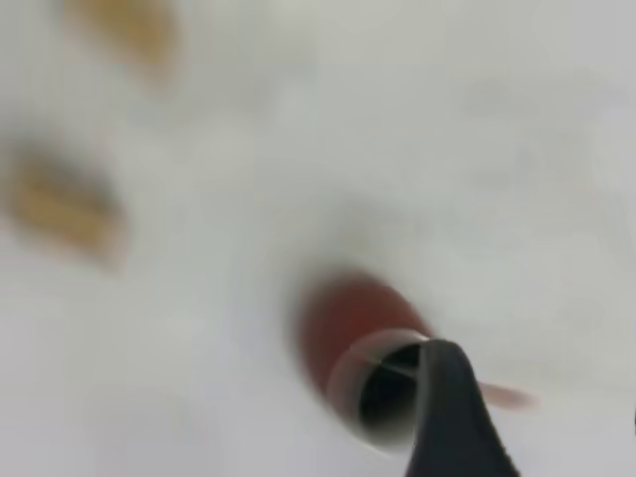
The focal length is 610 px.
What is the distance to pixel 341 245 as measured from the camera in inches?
17.52

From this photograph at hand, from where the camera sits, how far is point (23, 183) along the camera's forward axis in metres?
0.362

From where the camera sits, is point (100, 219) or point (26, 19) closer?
point (26, 19)

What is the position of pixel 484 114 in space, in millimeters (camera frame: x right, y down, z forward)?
(117, -96, 448)

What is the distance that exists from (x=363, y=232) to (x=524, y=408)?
23.3 cm

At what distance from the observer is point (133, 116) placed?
1.225ft

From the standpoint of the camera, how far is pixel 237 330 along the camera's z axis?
1.444 ft

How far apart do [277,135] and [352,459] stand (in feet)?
0.895

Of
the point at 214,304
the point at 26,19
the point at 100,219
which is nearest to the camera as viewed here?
the point at 26,19

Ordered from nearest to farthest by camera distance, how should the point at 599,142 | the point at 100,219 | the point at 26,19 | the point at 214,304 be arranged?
the point at 26,19 < the point at 100,219 < the point at 214,304 < the point at 599,142

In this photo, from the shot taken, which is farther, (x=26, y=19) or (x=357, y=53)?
(x=357, y=53)

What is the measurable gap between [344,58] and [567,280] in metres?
0.272

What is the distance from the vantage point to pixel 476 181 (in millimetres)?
463

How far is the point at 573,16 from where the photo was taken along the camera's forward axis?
1.462ft

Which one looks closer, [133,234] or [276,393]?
[133,234]

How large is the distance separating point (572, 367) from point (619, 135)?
0.673 feet

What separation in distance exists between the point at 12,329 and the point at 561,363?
438mm

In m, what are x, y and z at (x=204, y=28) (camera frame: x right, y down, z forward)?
(-0.072, -0.131, 0.369)

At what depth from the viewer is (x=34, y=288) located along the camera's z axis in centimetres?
38.8

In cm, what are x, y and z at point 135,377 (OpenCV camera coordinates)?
(-13.1, 9.2, 42.6)

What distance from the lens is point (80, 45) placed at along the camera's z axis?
351 mm

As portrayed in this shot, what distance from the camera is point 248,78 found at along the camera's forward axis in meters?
0.387

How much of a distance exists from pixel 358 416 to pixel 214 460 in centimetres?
13.9
